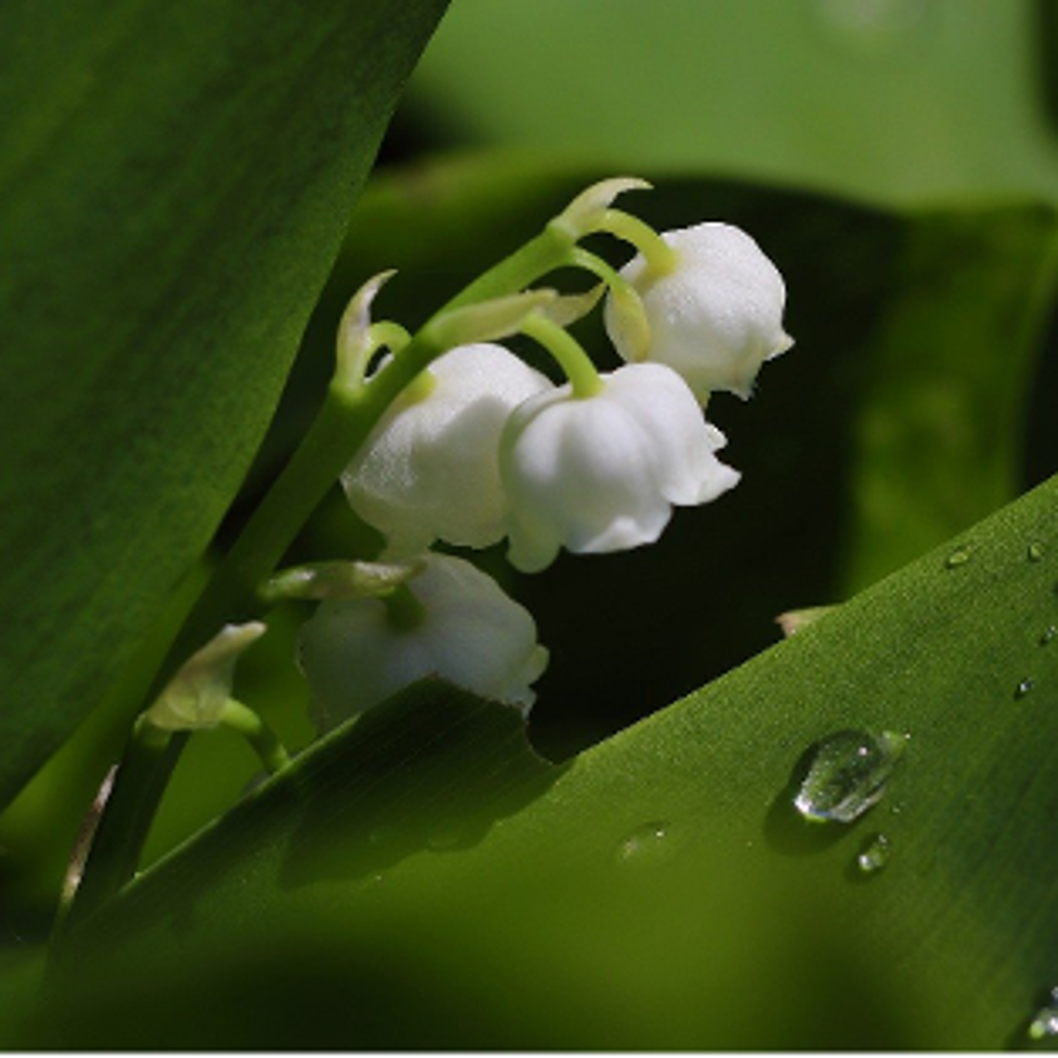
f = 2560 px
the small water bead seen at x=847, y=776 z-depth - 8.2 cm
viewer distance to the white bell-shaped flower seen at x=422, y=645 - 8.7 cm
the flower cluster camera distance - 8.2 cm
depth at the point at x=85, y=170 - 7.6 cm
